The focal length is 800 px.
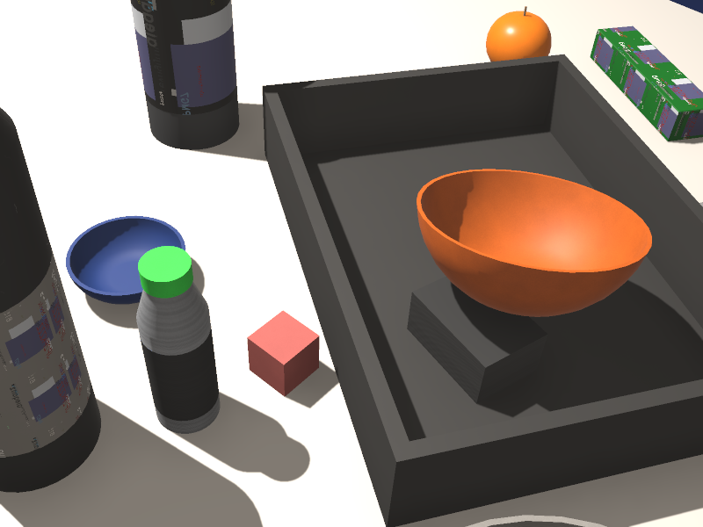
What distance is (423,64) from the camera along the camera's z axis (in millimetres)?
906

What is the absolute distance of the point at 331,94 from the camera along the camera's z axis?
0.73 meters

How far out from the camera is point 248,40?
3.045 feet

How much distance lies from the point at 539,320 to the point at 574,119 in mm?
239

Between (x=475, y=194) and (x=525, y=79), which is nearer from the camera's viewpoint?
(x=475, y=194)

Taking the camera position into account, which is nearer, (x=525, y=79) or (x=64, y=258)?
(x=64, y=258)

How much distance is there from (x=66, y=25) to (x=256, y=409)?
60.1 centimetres

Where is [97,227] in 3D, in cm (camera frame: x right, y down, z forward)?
(-20.4, -2.9, 64.1)

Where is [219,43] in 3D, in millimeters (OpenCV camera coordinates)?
(-118, -196, 710)

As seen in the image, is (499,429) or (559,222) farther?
(559,222)

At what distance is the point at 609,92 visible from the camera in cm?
87.9

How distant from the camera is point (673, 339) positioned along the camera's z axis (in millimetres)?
614

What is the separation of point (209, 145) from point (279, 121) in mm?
120

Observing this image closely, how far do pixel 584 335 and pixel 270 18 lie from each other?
1.880ft

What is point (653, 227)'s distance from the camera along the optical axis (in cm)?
66.6

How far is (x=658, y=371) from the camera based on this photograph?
0.59m

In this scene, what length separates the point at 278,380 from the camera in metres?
0.56
